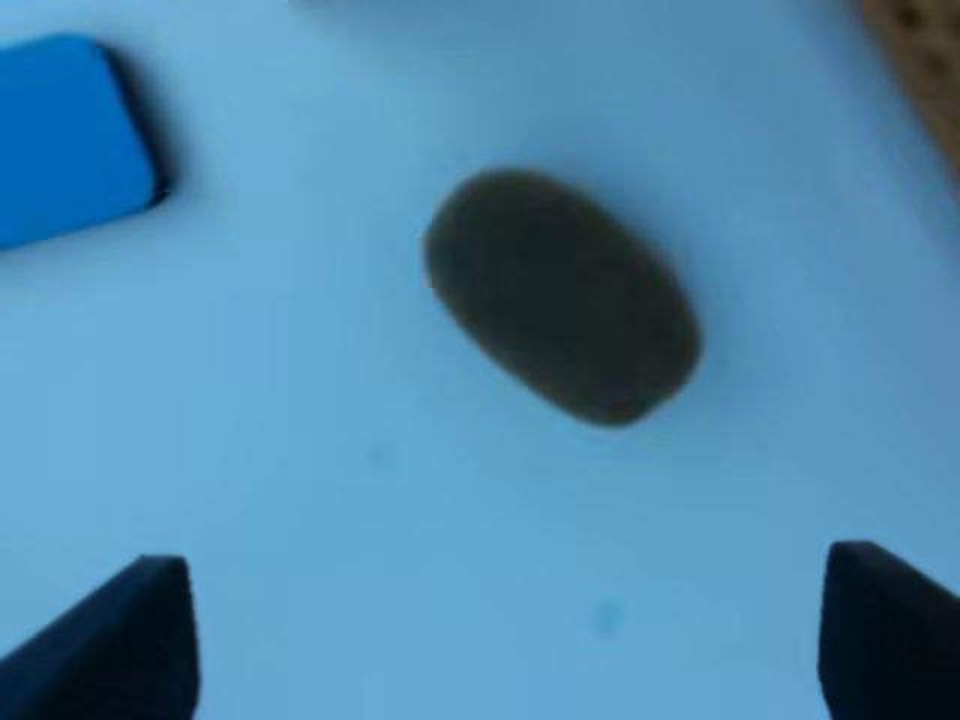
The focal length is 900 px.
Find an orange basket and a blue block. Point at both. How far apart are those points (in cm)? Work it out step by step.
Orange basket: pixel (915, 62), depth ~ 27.4 cm
Blue block: pixel (68, 137), depth ~ 25.2 cm
Difference in the image plane ~ 24.6 cm
Depth difference = 27.4 - 25.2 = 2.2 cm
Straight-line distance = sqrt(difference in the image plane**2 + depth difference**2) = sqrt(24.6**2 + 2.2**2) = 24.7 cm
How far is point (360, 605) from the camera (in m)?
0.32
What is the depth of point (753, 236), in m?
0.29
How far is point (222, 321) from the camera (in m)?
0.28
